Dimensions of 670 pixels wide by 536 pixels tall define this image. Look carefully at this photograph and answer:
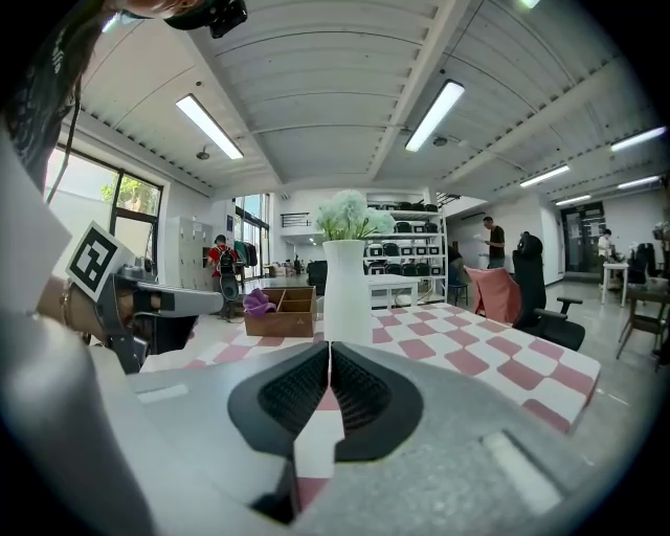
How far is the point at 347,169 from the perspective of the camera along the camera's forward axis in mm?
3043

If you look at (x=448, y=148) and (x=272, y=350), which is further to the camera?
(x=448, y=148)

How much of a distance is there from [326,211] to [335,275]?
10.9 centimetres

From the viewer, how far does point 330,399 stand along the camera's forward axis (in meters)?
0.192

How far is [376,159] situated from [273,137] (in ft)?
5.898

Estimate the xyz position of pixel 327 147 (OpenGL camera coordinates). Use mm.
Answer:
(-58, 1991, -2323)

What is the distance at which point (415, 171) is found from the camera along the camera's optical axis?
2955mm

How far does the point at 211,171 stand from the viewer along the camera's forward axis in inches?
98.15

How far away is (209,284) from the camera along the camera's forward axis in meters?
2.807

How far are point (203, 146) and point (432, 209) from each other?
14.306 feet

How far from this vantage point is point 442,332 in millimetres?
357

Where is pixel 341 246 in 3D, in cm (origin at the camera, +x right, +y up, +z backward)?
(1.8, 2.9, -25.9)

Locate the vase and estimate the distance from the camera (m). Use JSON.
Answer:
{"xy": [347, 293], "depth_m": 0.259}

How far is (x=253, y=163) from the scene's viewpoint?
8.394 feet

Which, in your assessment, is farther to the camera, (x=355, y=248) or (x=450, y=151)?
(x=450, y=151)

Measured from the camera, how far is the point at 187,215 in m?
2.583

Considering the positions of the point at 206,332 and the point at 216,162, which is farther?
the point at 216,162

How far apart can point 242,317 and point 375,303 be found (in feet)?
8.477
